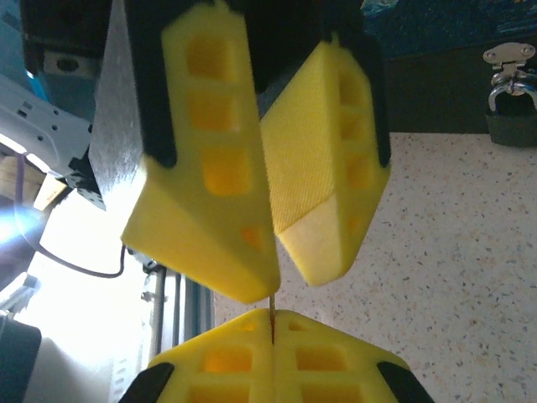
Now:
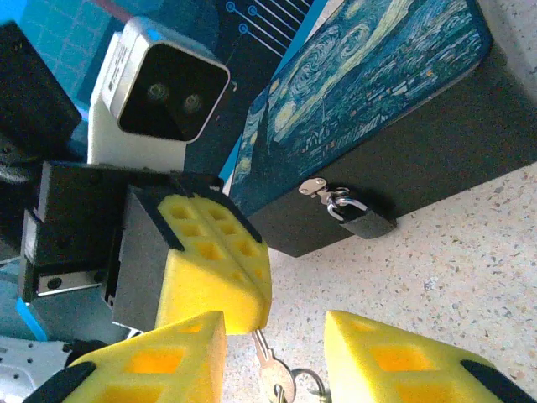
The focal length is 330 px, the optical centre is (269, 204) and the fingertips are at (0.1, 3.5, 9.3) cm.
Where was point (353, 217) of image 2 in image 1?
[514, 113]
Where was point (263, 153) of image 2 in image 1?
out of view
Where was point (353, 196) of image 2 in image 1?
[535, 86]
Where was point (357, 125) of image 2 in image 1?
out of view
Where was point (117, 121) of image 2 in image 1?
out of view
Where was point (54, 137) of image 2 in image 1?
out of view
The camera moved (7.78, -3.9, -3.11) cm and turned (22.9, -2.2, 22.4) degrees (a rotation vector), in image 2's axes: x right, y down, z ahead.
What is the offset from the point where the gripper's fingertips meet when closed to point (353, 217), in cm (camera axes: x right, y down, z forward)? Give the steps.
In image 1: (514, 113)
Lens distortion: small
With the camera's turn undone = (514, 113) rotated by (-22.9, 2.2, -22.4) degrees = (487, 159)
Disparity in x = 487 - 353 = 134 px
Pixels from centre = 487 - 269 = 218 px
Depth = (focal length * move right - pixels from centre * move ahead) / disparity = (330 * 7.78 - 218 * (-3.11)) / 134 = (2567.4 - (-677.98)) / 134 = 3245.38 / 134 = 24.2 cm
Right of the camera = (x - centre x) * depth / focal length = (353 - 269) * 24.2 / 330 = 6.2 cm
Down from the camera = (y - centre y) * depth / focal length = (217 - 204) * 24.2 / 330 = 1.0 cm
Offset = (right, down, depth) - fingertips = (6.2, 1.0, 24.2) - (0.1, 3.5, 9.3) = (6.1, -2.5, 14.9) cm
Between the fingers? no
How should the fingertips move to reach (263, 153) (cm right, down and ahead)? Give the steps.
In image 1: out of view, so can't triangulate
Depth ≈ 30.0 cm
Right of the camera = (x - centre x) * depth / focal length = (263 - 269) * 30.0 / 330 = -0.5 cm
Down from the camera = (y - centre y) * depth / focal length = (153 - 204) * 30.0 / 330 = -4.6 cm
Offset = (right, down, depth) - fingertips = (-0.5, -4.6, 30.0) - (0.1, 3.5, 9.3) = (-0.6, -8.1, 20.7) cm
Between the fingers? no
